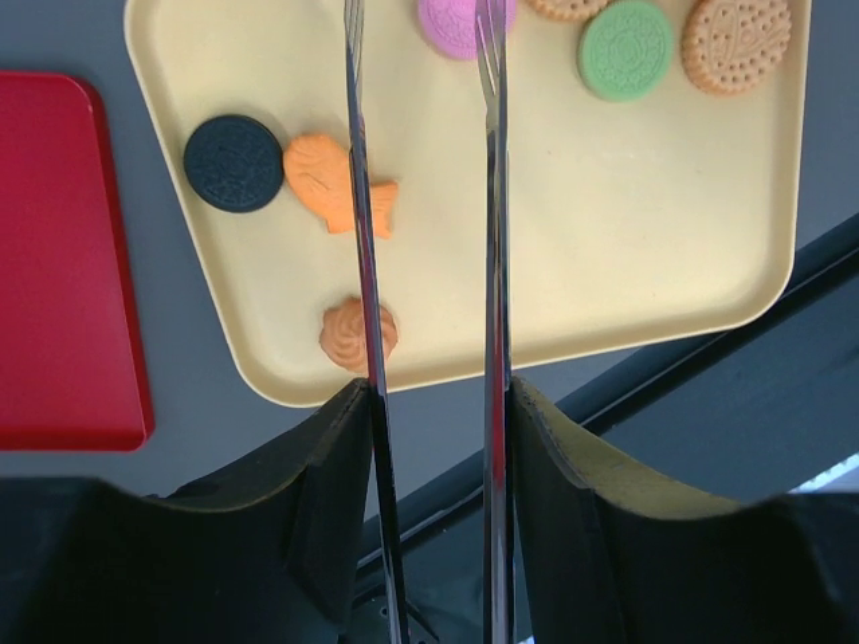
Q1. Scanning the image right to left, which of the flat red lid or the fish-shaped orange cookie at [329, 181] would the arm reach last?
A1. The flat red lid

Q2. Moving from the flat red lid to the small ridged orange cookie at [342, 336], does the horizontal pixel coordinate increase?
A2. Yes

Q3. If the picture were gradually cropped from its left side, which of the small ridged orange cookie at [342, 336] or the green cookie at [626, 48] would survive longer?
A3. The green cookie

